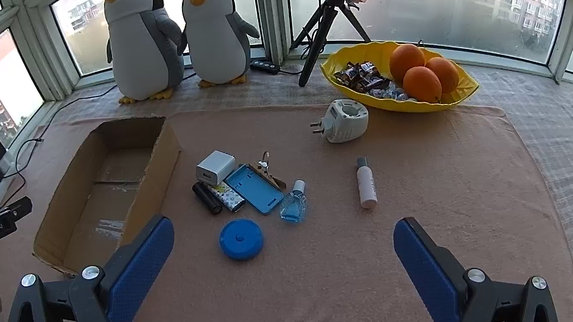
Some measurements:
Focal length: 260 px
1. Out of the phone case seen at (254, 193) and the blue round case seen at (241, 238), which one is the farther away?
That's the phone case.
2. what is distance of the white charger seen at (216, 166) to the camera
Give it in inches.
Approximately 13in.
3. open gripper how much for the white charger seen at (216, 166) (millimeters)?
Somewhere near 52mm.
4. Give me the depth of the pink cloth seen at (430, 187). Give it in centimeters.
The camera is 31cm from the pink cloth seen at (430, 187).
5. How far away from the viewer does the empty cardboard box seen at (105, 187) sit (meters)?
Estimated at 0.35m.
